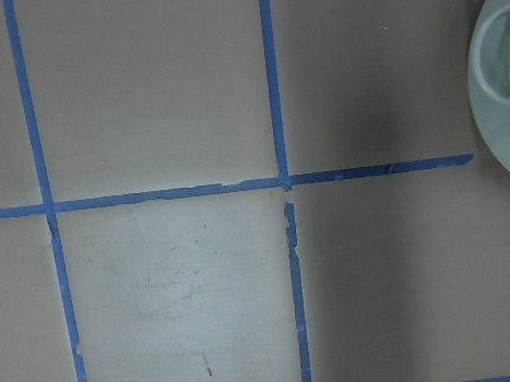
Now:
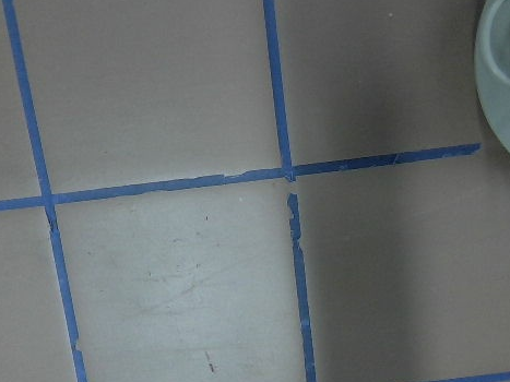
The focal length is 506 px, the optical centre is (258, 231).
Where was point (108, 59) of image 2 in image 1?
[108, 70]
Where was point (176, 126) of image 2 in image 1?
[175, 136]
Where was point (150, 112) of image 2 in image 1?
[149, 123]
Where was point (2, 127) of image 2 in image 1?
[4, 136]
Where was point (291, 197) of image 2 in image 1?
[287, 206]
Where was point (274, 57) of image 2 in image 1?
[271, 69]
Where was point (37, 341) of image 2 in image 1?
[39, 345]
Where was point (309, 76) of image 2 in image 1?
[306, 88]
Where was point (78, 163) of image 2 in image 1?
[78, 172]
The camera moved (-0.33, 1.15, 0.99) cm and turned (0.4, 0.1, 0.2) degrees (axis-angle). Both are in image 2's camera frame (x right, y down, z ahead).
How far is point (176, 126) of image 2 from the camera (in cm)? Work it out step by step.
In image 1: (175, 136)
Lens distortion: small
With the camera's turn undone = (175, 136) rotated by (-0.4, -0.1, -0.2) degrees = (174, 140)
Shift in y = 140 - 126 = 14 px
Pixels from centre = 140 - 231 = -91 px
Depth = (focal length * move down - pixels from centre * move ahead) / shift = (506 * 1.15 - (-91) * 0.99) / 14 = (581.9 - (-90.09)) / 14 = 671.99 / 14 = 48.0 cm
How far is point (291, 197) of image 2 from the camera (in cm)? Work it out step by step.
In image 1: (287, 206)
Lens distortion: small
With the camera's turn undone = (287, 206) rotated by (-0.4, -0.1, -0.2) degrees = (286, 209)
Shift in y = 209 - 197 = 12 px
Pixels from centre = 209 - 231 = -22 px
Depth = (focal length * move down - pixels from centre * move ahead) / shift = (506 * 1.15 - (-22) * 0.99) / 12 = (581.9 - (-21.78)) / 12 = 603.68 / 12 = 50.3 cm
